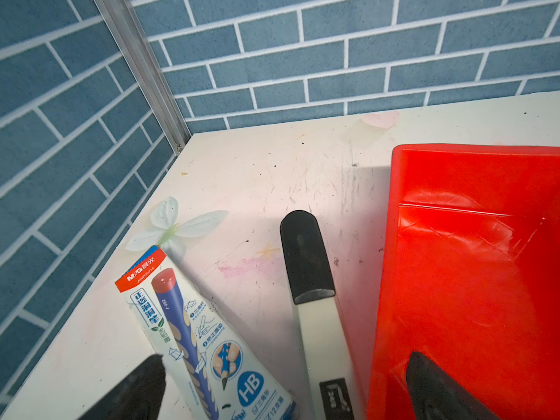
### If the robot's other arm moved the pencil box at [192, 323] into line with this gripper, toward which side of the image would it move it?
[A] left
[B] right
B

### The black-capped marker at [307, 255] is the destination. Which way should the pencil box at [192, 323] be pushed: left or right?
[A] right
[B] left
A

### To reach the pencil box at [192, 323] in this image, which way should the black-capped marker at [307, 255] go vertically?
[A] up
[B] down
B

